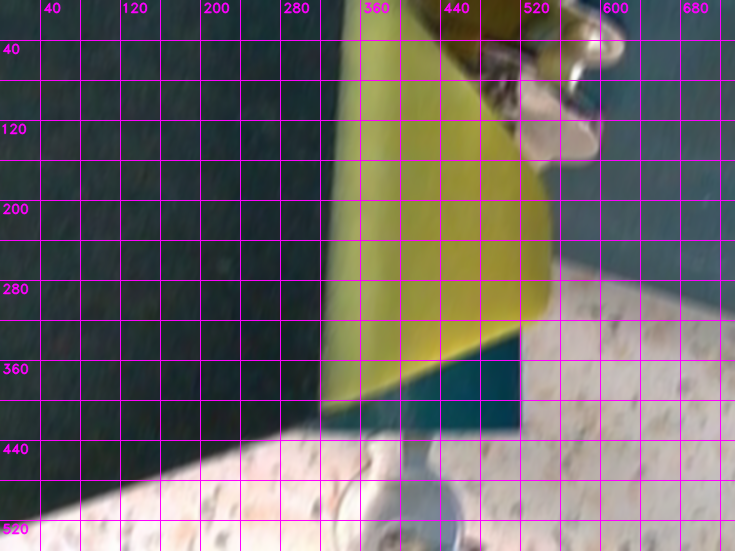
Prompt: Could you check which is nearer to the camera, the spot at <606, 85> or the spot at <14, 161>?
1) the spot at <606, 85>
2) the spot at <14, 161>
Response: 2) the spot at <14, 161>

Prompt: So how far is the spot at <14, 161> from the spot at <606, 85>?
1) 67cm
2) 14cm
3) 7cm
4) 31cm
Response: 3) 7cm

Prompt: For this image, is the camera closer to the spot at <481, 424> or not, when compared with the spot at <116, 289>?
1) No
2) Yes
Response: 1) No

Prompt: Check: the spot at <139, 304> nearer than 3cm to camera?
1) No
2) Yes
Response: 1) No

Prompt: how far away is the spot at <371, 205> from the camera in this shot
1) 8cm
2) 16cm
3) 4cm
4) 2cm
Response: 1) 8cm

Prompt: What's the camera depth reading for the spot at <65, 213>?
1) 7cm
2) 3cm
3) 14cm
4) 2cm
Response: 1) 7cm

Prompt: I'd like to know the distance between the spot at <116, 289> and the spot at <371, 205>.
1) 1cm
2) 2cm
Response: 2) 2cm

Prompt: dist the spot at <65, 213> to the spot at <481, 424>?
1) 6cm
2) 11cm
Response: 1) 6cm

